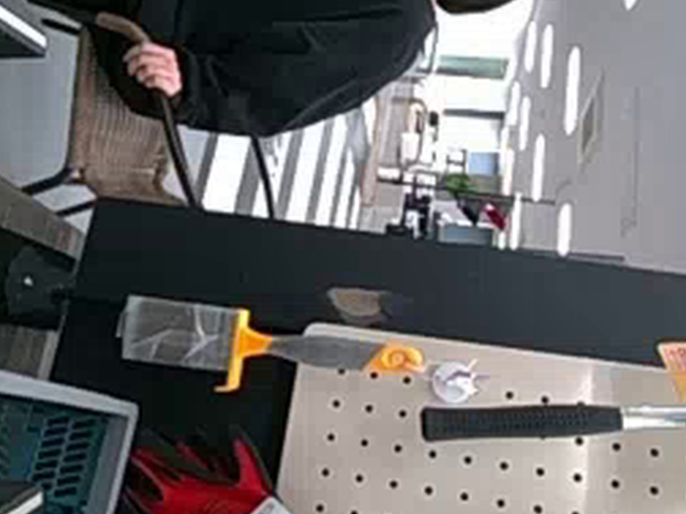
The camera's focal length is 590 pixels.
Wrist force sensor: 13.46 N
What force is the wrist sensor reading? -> The wrist sensor is reading 13.46 N.
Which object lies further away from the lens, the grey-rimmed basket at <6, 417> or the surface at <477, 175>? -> I think the surface at <477, 175>.
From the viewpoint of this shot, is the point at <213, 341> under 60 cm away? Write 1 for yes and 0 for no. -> 1
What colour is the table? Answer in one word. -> Black
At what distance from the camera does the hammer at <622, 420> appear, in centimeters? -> 40.1 cm.
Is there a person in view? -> Yes, partly in view.
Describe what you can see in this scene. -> The view is turned on its side and shows a black table with a tool that has orange ends, a black-handled tool on a pale board with holes, a red and black glove, and a grey-rimmed basket. Behind the table, a person in black sits on a woven chair. A bright room with strips of light stretches into the background.
